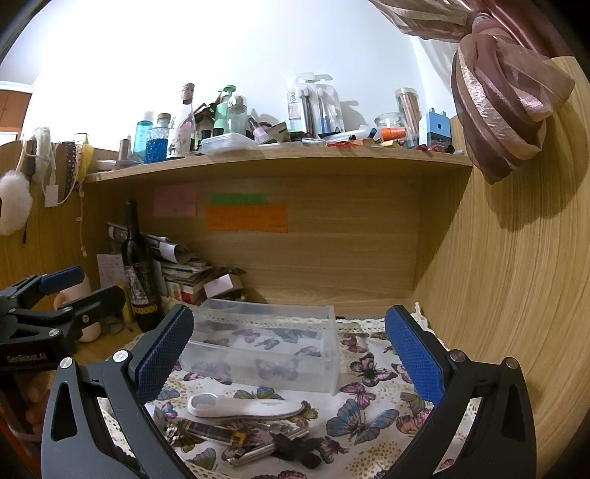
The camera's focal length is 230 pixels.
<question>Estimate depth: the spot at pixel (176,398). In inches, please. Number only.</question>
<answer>9.7</answer>
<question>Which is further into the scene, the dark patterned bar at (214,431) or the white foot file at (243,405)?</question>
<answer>white foot file</answer>
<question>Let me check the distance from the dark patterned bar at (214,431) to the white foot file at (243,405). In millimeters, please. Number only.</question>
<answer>55</answer>
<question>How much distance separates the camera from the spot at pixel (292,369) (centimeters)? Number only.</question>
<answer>29.3</answer>
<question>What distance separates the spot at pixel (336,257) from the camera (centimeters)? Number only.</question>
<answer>52.6</answer>
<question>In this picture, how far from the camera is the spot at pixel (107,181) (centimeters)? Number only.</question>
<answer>36.5</answer>
